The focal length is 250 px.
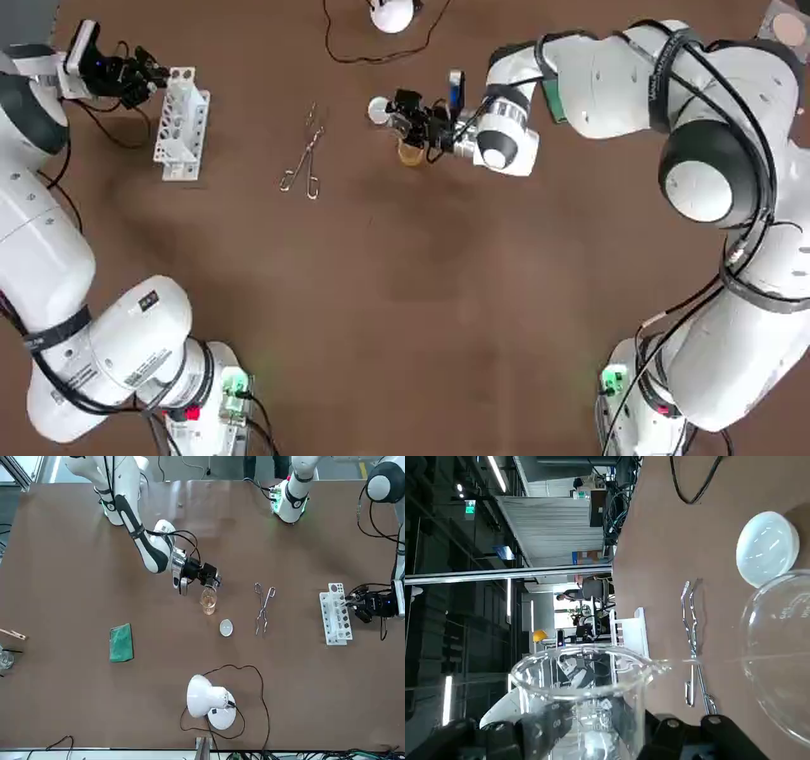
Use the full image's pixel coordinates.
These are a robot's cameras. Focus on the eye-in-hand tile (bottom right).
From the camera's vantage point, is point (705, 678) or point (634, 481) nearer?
point (705, 678)

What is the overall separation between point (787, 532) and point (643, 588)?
531mm

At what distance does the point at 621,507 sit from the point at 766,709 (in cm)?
85.1

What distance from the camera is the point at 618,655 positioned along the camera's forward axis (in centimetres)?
14.3

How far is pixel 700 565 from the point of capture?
0.390 metres

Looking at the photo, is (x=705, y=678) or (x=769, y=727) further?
(x=705, y=678)

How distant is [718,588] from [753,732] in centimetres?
18.4

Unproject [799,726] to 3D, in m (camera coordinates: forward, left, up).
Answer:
(0.218, -0.171, -0.105)

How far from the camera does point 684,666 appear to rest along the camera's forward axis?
47.2 centimetres

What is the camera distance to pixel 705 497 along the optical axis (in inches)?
14.12

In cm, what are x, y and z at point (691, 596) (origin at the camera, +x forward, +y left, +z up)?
(42.2, -14.3, 2.2)

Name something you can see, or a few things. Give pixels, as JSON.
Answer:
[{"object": "small beaker", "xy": [581, 690]}]

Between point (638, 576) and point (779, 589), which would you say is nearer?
point (779, 589)

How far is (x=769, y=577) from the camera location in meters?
0.222

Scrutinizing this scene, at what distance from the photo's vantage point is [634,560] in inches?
32.36

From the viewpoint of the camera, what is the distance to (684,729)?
0.097 m

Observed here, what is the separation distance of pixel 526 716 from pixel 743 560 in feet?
0.808

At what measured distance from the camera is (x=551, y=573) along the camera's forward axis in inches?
50.96
